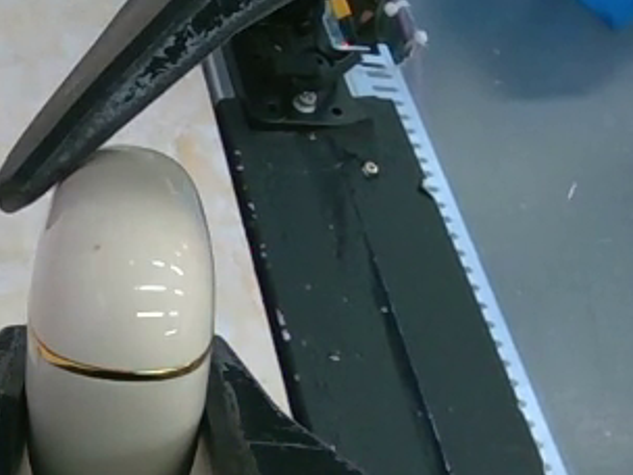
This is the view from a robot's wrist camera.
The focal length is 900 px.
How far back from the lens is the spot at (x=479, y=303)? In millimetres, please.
500 mm
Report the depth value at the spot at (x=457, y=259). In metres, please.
0.511 m
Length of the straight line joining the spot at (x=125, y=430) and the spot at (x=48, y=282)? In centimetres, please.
1.9 cm
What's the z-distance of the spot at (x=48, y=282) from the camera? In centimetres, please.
10.1 cm
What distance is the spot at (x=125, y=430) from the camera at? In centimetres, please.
9.9 cm
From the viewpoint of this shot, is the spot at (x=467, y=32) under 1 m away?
yes
